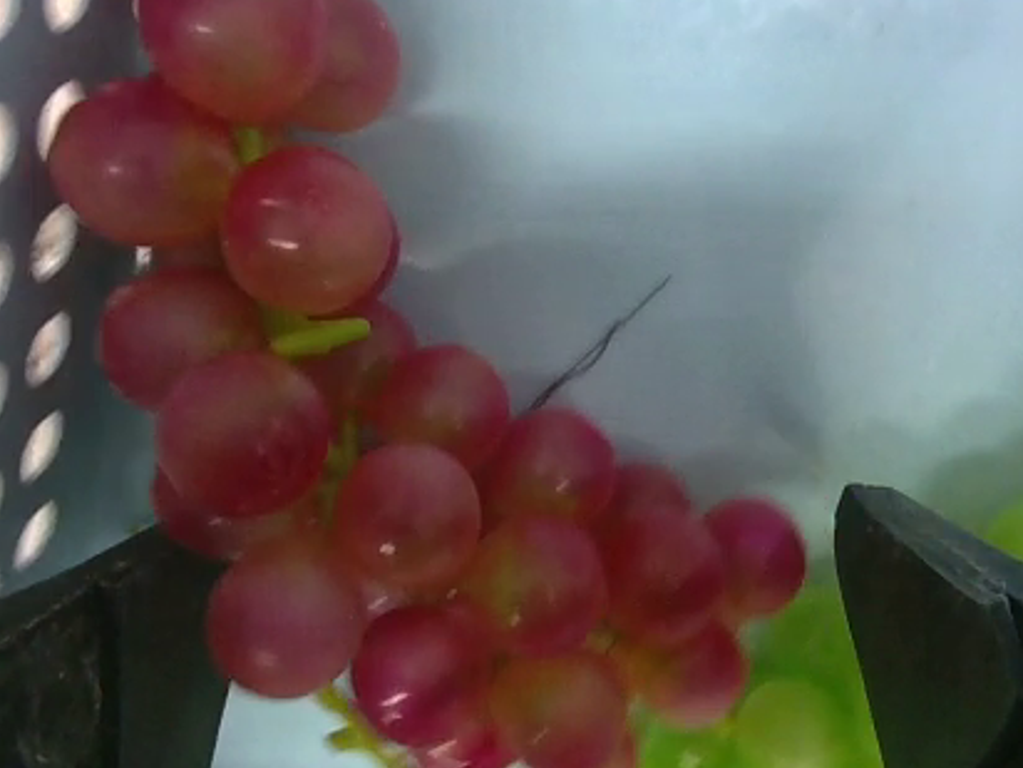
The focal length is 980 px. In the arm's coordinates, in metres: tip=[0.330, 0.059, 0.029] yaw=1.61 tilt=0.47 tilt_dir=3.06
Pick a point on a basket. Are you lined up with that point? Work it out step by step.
Basket: at (974, 93)
Spot straight below the gripper: (545, 504)
Gap right in the picture ≈ 0.062 m
Gap up in the picture ≈ 0.059 m
Picture right, in the arm's axes = (cos(yaw), sin(yaw)) = (cos(1.61), sin(1.61)) = (-0.039, 0.999)
Picture up, in the arm's axes = (-sin(yaw), cos(yaw)) = (-0.999, -0.039)
Move = gap right · picture right + gap up · picture up = 0.062 · (-0.039, 0.999) + 0.059 · (-0.999, -0.039) = (-0.061, 0.060) m
New position = tip + move = (0.330, 0.059) + (-0.061, 0.060) = (0.269, 0.119) m
Length of the move = √((-0.061)² + 0.060²) = 0.086 m
Lined up (within 0.02 m)? 0.086 ≥ 0.02, so no
